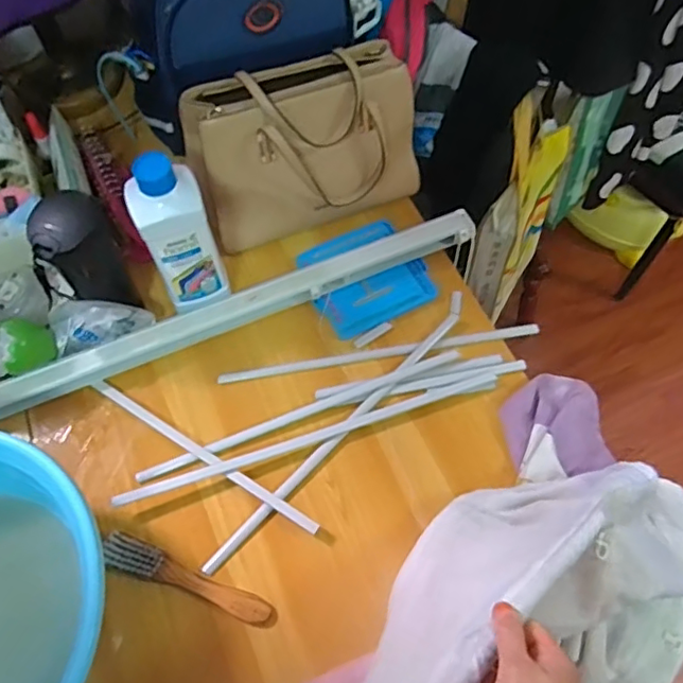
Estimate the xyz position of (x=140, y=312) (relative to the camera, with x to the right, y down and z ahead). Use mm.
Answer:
(-261, -38, 801)

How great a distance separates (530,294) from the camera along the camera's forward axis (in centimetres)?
147.6

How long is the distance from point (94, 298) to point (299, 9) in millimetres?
434

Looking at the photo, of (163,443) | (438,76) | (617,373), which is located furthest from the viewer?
(617,373)

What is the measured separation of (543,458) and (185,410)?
0.43 metres

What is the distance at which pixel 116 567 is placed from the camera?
0.65 metres

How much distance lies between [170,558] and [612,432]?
121.1cm

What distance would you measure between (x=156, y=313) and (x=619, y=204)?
3.978 ft

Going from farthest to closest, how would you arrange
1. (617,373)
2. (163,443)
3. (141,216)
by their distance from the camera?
(617,373) > (163,443) > (141,216)

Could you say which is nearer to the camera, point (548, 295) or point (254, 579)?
point (254, 579)

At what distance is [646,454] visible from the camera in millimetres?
1480

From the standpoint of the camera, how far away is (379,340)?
0.80 metres

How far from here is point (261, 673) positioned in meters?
0.64

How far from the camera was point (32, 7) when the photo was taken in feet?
2.48

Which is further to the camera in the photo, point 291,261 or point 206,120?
point 291,261

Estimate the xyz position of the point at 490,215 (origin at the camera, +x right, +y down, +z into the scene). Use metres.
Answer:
(0.228, -0.192, 0.946)

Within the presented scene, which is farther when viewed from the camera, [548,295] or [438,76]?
[548,295]

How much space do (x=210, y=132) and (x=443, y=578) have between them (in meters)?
0.55

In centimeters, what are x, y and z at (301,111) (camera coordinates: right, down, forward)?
(-4.8, -27.6, 74.3)

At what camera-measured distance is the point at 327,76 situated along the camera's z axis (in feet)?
2.48

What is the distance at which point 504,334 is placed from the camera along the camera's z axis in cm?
78.8

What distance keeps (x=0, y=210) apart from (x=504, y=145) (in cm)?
69.8

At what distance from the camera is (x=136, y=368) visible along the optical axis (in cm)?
78.1
